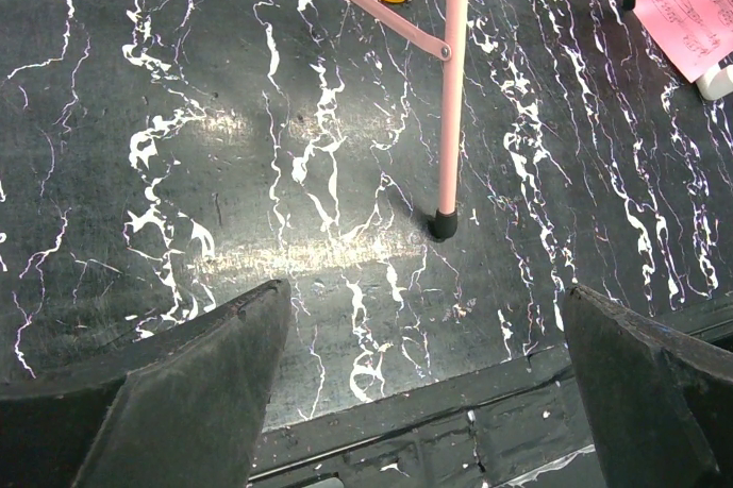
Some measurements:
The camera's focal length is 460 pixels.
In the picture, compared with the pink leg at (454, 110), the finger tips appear lower.
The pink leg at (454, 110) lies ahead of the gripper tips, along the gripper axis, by 19.4 centimetres.
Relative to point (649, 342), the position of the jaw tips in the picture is higher.
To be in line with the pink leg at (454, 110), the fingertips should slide 1.8 centimetres to the right.
